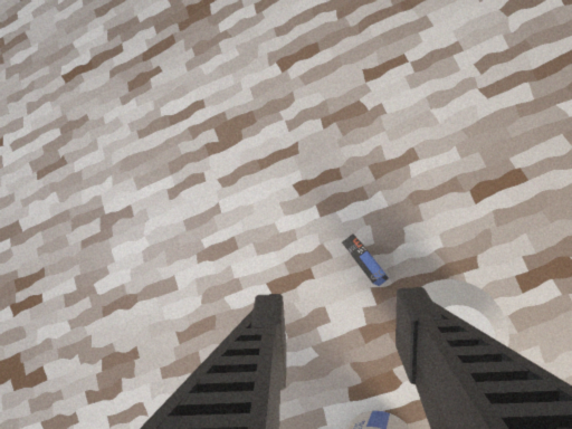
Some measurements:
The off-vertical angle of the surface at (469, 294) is 27 deg.
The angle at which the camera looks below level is 70 deg.
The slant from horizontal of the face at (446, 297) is 63 deg.
